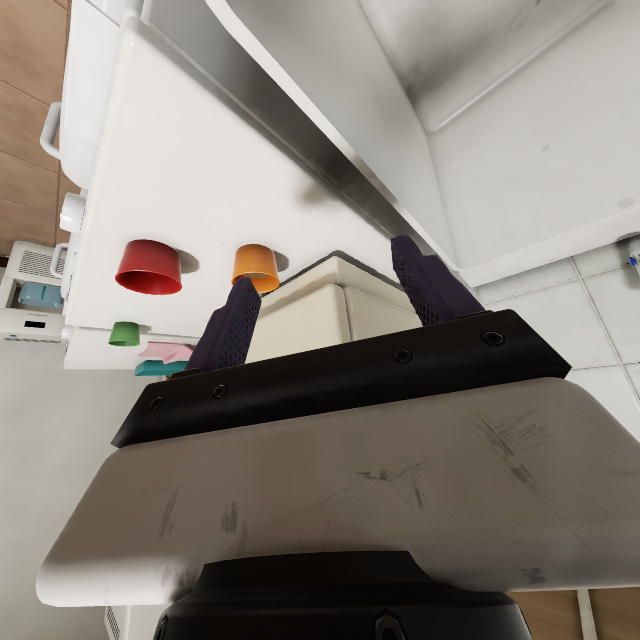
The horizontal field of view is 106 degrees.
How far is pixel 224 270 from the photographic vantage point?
1.201ft

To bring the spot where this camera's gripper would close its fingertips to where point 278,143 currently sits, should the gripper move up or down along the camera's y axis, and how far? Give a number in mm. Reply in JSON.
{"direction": "up", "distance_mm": 121}

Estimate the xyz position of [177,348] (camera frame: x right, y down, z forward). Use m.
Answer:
(-0.453, 0.091, 0.761)

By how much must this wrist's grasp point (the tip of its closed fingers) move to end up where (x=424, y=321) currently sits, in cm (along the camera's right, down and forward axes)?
(4.5, 3.0, -4.6)

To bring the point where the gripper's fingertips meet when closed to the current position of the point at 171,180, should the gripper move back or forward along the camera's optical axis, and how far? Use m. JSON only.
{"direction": "forward", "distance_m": 0.064}

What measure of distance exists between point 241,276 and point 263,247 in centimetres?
5.6

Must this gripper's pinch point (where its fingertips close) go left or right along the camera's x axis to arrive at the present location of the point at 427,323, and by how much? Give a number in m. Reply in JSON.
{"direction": "right", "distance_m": 0.045}

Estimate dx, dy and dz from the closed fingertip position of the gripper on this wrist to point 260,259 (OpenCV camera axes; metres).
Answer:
(-0.076, -0.047, 0.154)

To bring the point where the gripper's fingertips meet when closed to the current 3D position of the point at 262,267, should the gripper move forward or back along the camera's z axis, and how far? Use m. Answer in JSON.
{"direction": "forward", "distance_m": 0.151}

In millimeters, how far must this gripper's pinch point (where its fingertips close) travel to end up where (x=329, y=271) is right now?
185

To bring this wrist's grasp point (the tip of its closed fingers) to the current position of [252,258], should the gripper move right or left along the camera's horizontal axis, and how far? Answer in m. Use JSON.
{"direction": "left", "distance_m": 0.085}

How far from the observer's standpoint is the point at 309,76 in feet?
0.545

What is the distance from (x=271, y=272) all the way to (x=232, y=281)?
5.3cm

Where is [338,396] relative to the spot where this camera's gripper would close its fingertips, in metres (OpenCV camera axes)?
(0.004, 0.048, -0.094)

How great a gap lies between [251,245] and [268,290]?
0.223 ft

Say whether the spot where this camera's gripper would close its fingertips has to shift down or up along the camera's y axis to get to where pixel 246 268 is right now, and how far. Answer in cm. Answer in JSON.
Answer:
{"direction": "up", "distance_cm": 3.4}

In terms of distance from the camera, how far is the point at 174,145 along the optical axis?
0.186 meters

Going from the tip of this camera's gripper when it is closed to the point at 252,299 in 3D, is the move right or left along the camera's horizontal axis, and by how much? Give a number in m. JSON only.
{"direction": "left", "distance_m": 0.042}

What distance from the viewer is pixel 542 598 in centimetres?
32.4

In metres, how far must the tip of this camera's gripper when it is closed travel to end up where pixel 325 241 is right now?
0.190
